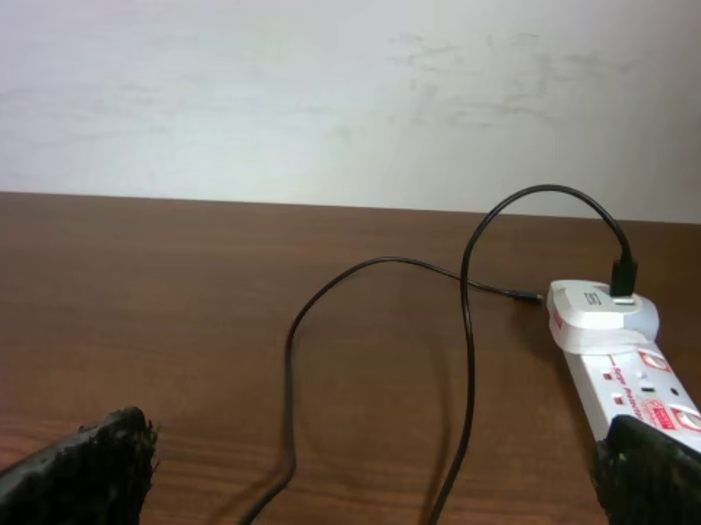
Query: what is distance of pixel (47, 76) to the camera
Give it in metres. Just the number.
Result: 0.603
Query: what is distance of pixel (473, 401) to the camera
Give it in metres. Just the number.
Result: 0.328
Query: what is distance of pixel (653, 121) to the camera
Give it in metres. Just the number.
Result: 0.533
